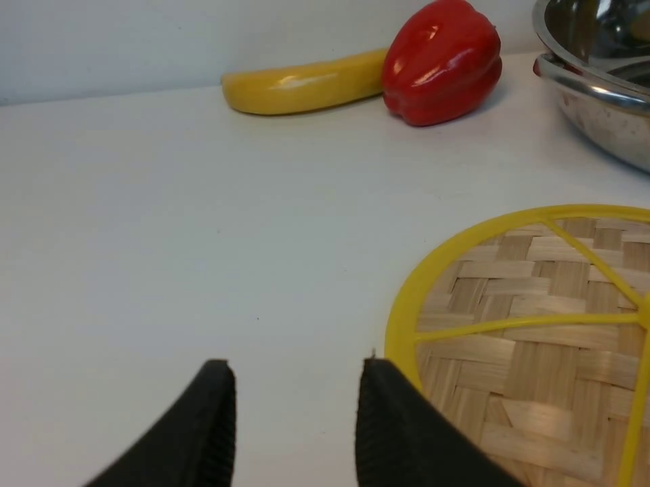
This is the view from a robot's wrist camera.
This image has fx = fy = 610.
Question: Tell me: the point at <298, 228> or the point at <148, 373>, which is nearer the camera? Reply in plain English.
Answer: It's the point at <148, 373>.

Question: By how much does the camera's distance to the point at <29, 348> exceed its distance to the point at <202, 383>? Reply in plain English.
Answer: 8.6 inches, approximately.

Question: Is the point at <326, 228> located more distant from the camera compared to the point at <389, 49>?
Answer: no

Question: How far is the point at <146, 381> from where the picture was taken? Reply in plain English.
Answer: Around 11.7 inches.

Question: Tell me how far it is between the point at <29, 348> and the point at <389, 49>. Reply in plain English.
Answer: That's roughly 14.0 inches.

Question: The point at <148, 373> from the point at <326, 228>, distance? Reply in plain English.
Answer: Roughly 5.7 inches.

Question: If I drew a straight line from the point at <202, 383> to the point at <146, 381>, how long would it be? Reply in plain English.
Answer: Estimated: 8.4 inches.

